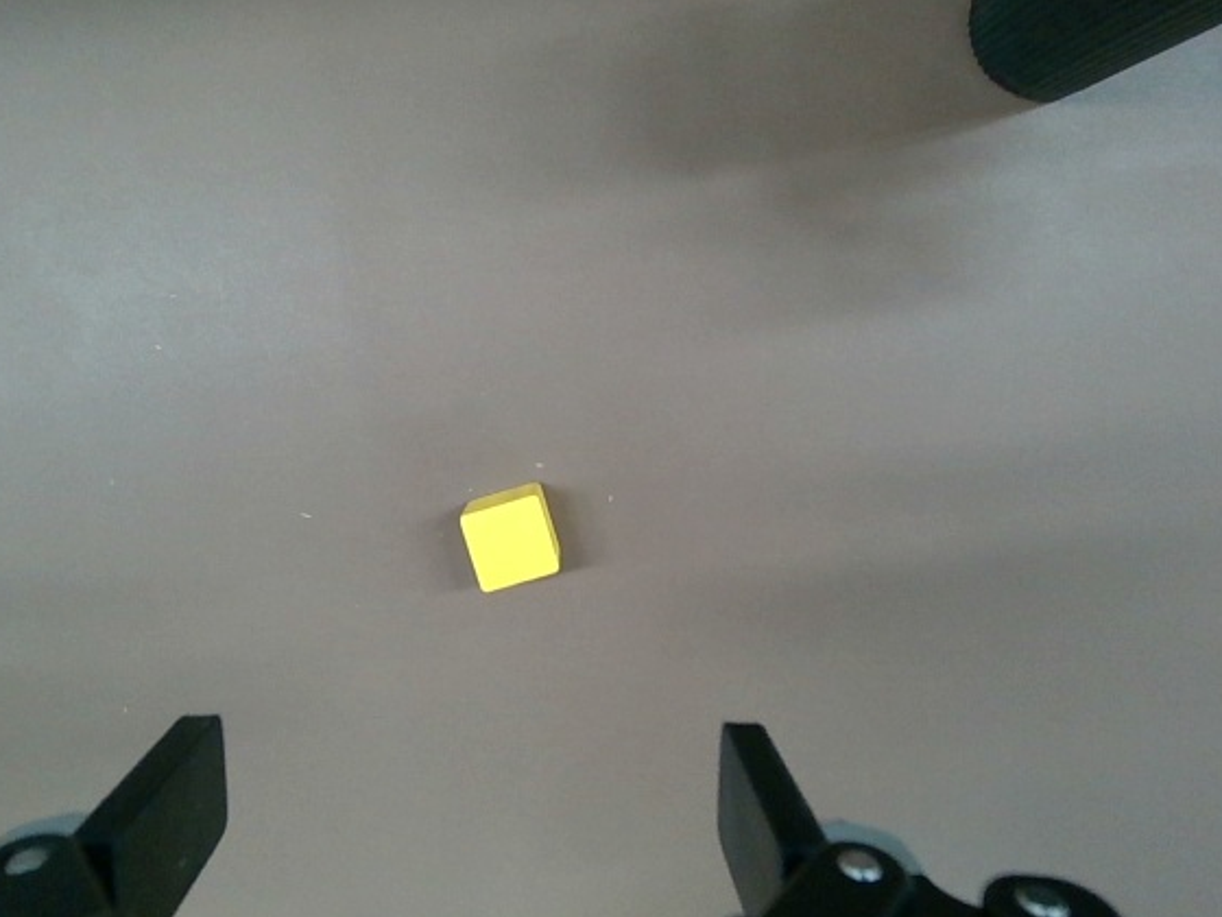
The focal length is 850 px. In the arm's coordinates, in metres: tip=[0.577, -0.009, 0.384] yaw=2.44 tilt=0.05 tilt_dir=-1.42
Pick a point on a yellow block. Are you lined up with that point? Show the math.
Yellow block: at (509, 529)
Spot straight below the gripper: (534, 484)
Error right in the picture ≈ -0.014 m
Error up in the picture ≈ -0.024 m
Picture right, in the arm's axes = (cos(yaw), sin(yaw)) = (cos(2.44), sin(2.44)) = (-0.764, 0.645)
Picture up, in the arm's axes = (-sin(yaw), cos(yaw)) = (-0.645, -0.764)
Move = error right × picture right + error up × picture up = -0.014 × (-0.764, 0.645) + (-0.024) × (-0.645, -0.764) = (0.026, 0.009) m
Target = tip + move = (0.577, -0.009) + (0.026, 0.009) = (0.603, 0.000) m
Distance to move = √(0.026² + 0.009²) = 0.028 m
Lined up (within 0.02 m)? 0.028 ≥ 0.02, so no
